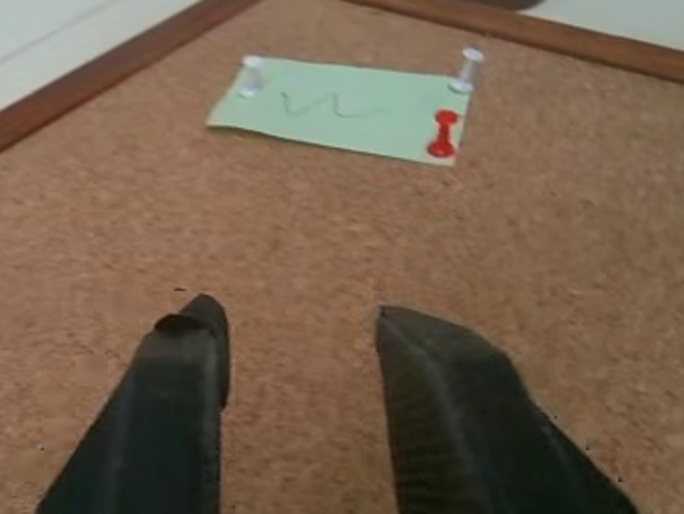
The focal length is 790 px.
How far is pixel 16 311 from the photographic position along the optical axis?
0.583 feet

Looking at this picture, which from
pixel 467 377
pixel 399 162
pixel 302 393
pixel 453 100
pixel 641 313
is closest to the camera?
pixel 467 377

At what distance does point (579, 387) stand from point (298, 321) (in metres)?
0.060

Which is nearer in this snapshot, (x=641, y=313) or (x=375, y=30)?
(x=641, y=313)

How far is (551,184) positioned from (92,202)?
124 mm

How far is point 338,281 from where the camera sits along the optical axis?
18.8 centimetres

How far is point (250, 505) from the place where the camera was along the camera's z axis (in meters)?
0.142

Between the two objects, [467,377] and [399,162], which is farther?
[399,162]

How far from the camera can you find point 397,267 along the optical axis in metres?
0.193

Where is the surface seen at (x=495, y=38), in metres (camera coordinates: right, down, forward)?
(0.053, -0.077, 0.288)

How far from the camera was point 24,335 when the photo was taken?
172 mm

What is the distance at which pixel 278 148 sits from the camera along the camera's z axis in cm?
23.2

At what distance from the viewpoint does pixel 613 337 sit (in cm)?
17.7

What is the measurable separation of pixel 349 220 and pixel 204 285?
0.043 metres

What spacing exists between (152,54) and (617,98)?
15.5cm

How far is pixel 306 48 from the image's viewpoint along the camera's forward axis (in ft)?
0.926

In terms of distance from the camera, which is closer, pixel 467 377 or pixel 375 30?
pixel 467 377

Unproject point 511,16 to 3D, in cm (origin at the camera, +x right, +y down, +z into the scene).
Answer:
(6.0, -8.6, 29.4)

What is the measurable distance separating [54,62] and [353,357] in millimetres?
203

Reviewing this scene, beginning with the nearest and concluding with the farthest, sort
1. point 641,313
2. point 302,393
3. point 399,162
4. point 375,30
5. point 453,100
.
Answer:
point 302,393, point 641,313, point 399,162, point 453,100, point 375,30

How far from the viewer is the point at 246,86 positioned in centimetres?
25.9

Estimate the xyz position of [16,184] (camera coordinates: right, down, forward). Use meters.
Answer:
(-0.094, -0.021, 0.217)

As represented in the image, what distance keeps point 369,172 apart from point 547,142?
0.176 feet
